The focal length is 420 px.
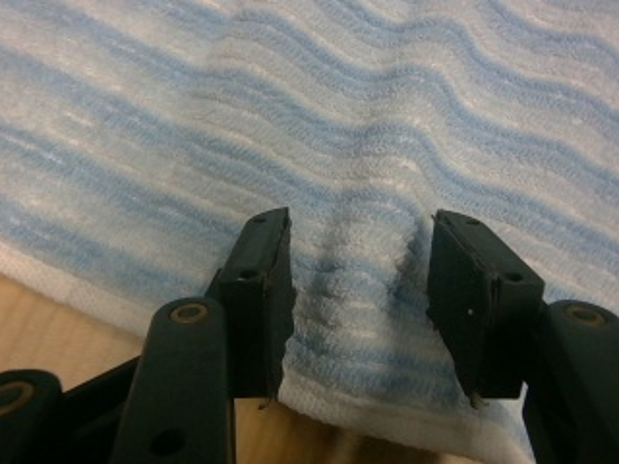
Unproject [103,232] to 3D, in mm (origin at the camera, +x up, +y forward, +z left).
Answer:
(0, 128, 62)

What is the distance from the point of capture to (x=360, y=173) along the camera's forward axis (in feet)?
0.415

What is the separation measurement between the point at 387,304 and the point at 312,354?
0.073 feet

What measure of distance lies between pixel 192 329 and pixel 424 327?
0.063 meters

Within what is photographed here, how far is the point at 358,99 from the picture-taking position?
14.4 cm

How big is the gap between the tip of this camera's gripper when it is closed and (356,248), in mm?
10

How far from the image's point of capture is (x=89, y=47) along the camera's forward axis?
140 millimetres

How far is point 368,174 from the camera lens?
0.118 metres

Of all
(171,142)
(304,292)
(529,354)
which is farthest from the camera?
(171,142)

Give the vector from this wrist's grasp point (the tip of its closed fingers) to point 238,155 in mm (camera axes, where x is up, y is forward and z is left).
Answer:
(32, 22, 36)

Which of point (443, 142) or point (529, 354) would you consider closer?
point (529, 354)

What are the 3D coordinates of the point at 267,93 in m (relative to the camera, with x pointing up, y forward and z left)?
(0.046, 0.139, 0.014)

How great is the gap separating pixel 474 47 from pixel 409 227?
0.084 metres

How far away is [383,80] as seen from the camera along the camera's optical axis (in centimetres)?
14.5

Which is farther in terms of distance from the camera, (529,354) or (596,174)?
(596,174)

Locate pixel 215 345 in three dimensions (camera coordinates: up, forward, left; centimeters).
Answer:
(-1.7, 6.3, 1.4)

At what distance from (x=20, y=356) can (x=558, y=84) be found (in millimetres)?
197

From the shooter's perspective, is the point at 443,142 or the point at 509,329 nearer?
the point at 509,329

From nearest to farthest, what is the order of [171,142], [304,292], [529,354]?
[529,354] → [304,292] → [171,142]

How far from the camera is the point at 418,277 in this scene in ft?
0.359

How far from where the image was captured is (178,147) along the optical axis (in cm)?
13.6

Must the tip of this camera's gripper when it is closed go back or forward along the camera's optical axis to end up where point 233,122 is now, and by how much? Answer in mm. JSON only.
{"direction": "forward", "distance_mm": 24}

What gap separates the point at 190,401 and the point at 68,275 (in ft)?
0.299

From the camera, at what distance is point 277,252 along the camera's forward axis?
8.3cm

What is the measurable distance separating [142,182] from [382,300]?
82 mm

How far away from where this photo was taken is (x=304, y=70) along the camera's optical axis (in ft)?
0.468

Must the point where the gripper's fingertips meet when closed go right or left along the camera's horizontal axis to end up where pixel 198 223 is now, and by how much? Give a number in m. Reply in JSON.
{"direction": "left", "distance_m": 0.048}
